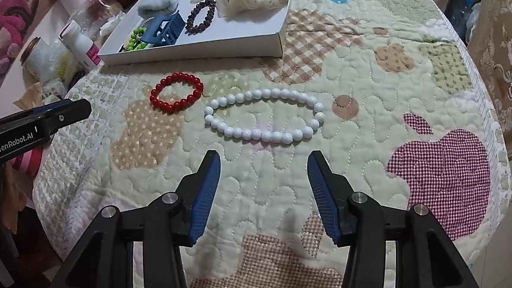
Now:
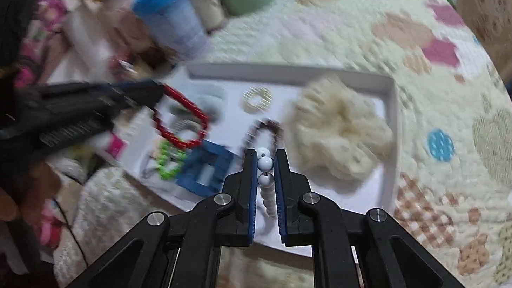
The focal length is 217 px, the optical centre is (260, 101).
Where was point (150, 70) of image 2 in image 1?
[121, 7]
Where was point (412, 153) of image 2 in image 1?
[312, 0]
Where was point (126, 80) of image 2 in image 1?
[102, 14]
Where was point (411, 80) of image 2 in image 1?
out of view
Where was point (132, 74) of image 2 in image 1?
[107, 8]
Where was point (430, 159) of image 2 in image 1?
[327, 1]
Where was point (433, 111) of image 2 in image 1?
out of view
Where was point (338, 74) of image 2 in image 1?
out of view
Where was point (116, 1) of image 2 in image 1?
out of view
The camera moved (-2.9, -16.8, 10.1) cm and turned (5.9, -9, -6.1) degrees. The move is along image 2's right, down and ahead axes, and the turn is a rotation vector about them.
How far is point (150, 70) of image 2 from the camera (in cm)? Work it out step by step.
In image 1: (121, 7)
Lens distortion: too large to triangulate
Depth by eye ≈ 41.5 cm
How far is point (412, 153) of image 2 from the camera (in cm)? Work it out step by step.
In image 1: (312, 0)
Lens distortion: too large to triangulate
Depth by eye ≈ 19.0 cm
